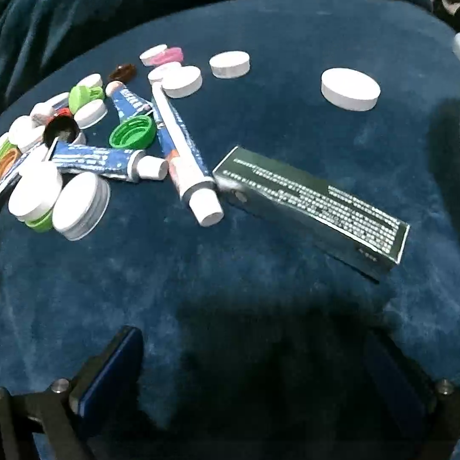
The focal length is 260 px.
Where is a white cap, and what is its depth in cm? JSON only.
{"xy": [349, 89], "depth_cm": 13.6}
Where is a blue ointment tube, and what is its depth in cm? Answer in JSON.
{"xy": [130, 105], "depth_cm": 15.5}
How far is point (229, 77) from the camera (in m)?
0.166
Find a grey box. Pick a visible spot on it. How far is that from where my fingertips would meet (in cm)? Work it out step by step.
Where the fingertips would meet: pixel (250, 333), depth ≈ 12.9 cm
Grey box: pixel (354, 231), depth ≈ 8.8 cm
Ahead = object depth - fingertip depth = 8.8 - 12.9 = -4.1 cm
Right of the fingertips ≈ 3.7 cm
Down from the fingertips ≈ -4.7 cm
Straight-line distance = sqrt(ahead^2 + right^2 + down^2) = sqrt((-4.1)^2 + 3.7^2 + (-4.7)^2) = 7.3 cm
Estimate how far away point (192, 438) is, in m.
0.083
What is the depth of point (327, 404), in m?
0.084
